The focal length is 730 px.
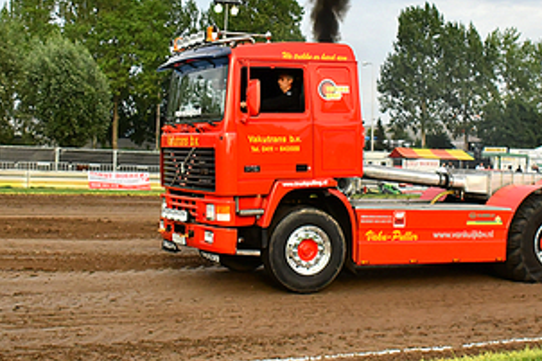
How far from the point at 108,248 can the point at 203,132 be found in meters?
5.12

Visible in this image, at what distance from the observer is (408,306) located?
887 centimetres

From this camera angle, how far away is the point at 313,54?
931cm

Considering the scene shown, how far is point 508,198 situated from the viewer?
1034 cm

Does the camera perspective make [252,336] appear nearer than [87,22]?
Yes

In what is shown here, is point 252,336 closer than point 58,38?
Yes

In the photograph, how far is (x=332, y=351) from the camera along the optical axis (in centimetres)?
684

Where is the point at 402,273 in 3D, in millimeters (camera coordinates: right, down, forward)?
(2002, 1399, 11158)

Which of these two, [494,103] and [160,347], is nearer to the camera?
[160,347]

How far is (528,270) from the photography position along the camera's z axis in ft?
33.6

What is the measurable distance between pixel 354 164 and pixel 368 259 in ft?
4.06

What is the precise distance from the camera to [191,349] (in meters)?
6.92

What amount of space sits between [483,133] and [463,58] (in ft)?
28.0

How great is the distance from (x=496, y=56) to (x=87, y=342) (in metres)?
75.3

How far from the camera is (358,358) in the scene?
6545 mm

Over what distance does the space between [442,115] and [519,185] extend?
222 ft

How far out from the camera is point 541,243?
1038cm

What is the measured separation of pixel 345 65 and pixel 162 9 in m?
50.9

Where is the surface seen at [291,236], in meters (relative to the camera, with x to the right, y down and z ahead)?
(0.26, 0.68, 9.21)

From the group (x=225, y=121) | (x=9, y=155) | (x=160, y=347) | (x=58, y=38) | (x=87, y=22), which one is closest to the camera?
(x=160, y=347)

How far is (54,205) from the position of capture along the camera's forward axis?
73.6 feet

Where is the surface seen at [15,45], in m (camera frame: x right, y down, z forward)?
(-16.63, -8.81, 47.96)

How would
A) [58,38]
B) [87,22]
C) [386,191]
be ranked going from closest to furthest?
[386,191]
[58,38]
[87,22]
